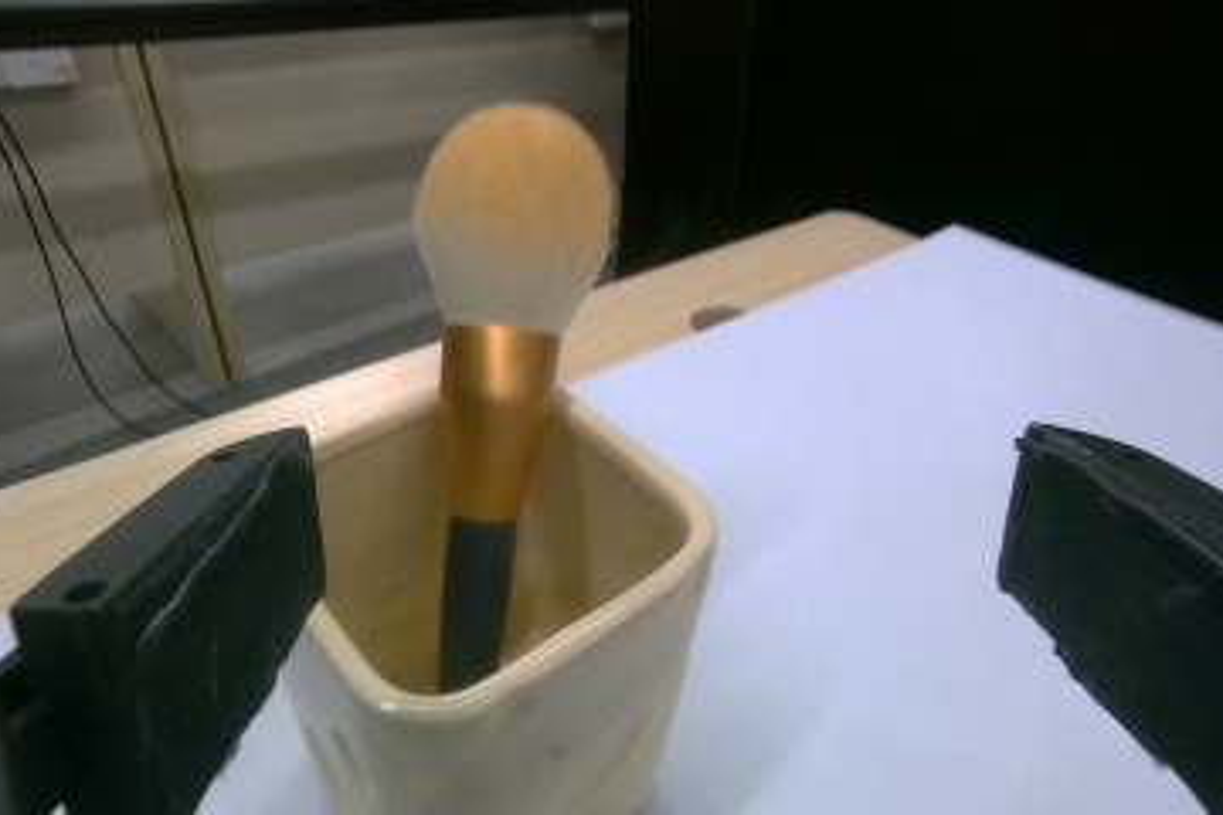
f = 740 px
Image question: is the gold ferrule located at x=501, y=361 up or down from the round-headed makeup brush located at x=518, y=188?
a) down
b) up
a) down
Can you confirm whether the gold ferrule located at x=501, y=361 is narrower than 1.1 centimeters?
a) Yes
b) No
b) No
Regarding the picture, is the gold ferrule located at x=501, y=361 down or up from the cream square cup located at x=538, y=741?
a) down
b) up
b) up
